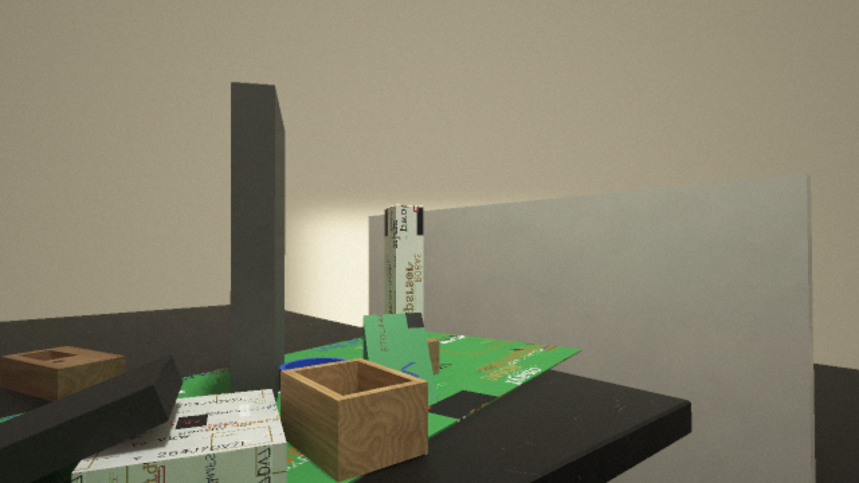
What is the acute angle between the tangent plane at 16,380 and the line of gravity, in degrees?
0 deg
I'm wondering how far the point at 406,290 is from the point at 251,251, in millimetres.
240 millimeters
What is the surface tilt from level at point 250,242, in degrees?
90 deg
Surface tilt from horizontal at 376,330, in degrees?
57 deg
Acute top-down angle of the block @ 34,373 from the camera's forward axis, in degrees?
62 deg
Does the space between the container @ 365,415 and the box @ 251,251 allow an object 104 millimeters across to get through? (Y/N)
N
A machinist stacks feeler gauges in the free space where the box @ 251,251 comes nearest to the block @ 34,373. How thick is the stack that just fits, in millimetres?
108 millimeters
